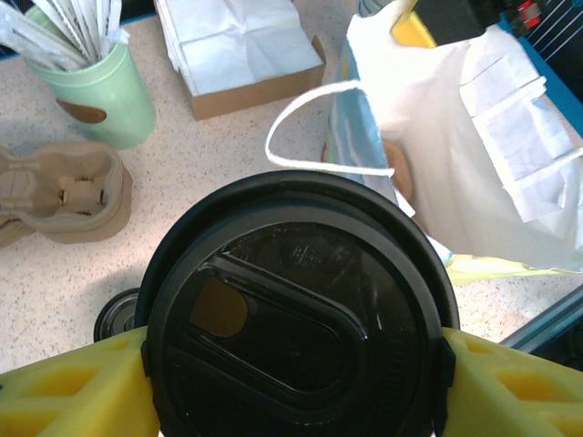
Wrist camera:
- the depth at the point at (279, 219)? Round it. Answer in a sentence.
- The point at (279, 219) sits 8 centimetres from the camera.
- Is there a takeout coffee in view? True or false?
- true
